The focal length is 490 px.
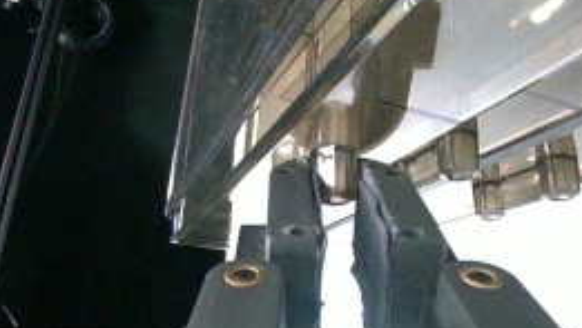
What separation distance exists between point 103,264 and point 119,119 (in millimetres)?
347

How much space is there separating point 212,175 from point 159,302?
1.019m

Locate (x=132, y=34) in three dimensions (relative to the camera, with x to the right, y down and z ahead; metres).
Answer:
(-0.409, -0.334, 1.242)

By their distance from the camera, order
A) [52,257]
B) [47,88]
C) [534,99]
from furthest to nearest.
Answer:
[47,88] > [52,257] > [534,99]

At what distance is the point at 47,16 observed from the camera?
1136 millimetres

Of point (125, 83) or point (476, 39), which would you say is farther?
point (125, 83)

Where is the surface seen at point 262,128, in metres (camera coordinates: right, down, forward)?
(-0.007, -0.008, 0.108)

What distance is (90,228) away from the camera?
3.515 feet

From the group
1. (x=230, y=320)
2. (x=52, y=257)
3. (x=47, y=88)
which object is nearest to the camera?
(x=230, y=320)

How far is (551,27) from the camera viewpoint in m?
0.070

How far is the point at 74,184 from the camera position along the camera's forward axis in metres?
1.082

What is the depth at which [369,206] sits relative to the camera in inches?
3.46

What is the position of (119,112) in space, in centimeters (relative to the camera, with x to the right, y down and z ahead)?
(-41.8, -12.5, 117.4)

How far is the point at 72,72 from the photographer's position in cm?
115.1

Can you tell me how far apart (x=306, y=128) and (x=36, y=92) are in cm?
113.6

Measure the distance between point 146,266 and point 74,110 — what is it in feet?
1.317

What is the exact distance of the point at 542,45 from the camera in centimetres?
7.3

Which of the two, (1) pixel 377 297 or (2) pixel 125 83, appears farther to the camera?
(2) pixel 125 83

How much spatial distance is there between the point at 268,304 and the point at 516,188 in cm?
9.3

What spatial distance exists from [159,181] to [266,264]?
3.744ft

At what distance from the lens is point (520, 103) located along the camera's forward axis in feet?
0.281

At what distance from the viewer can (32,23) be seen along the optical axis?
1.150 m

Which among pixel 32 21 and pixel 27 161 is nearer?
pixel 27 161
